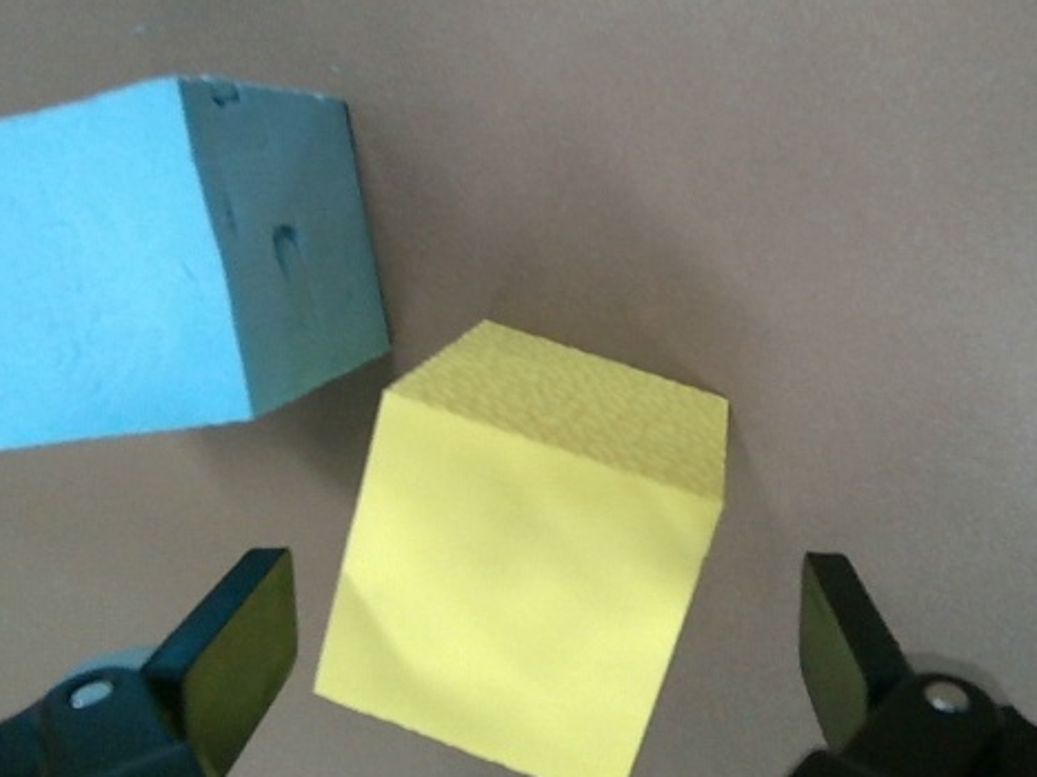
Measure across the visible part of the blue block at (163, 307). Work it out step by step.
Physical size ~ 6.0 cm
Endpoints: (120, 88), (188, 427)
Size in pixels = sqrt((188 - 120)**2 + (427 - 88)**2) = 346 px
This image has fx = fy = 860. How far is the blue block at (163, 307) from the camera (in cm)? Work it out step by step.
Depth = focal length * physical size / size in pixels = 860 * 6.0 / 346 = 14.9 cm
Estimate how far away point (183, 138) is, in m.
0.146
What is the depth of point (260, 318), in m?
0.158
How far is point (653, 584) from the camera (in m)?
0.141
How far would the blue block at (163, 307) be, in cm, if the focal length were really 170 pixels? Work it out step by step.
Depth = focal length * physical size / size in pixels = 170 * 6.0 / 346 = 2.9 cm
